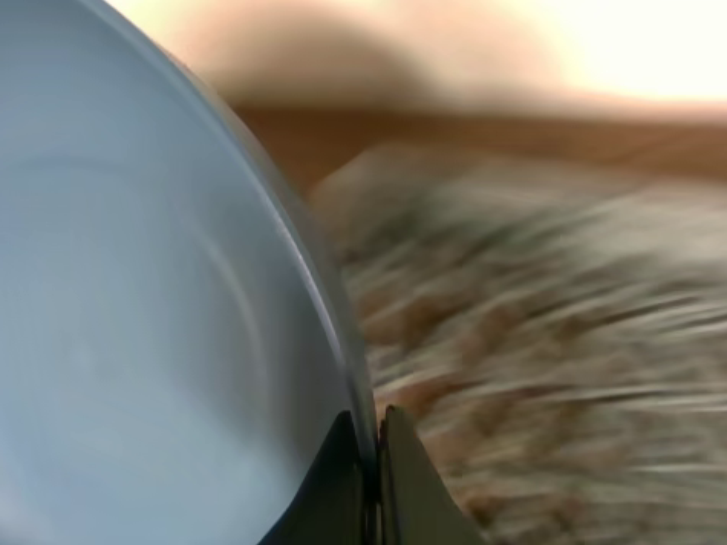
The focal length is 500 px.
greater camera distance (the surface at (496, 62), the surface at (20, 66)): the surface at (496, 62)
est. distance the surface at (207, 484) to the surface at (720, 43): 38.9 centimetres
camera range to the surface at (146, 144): 11.3 centimetres
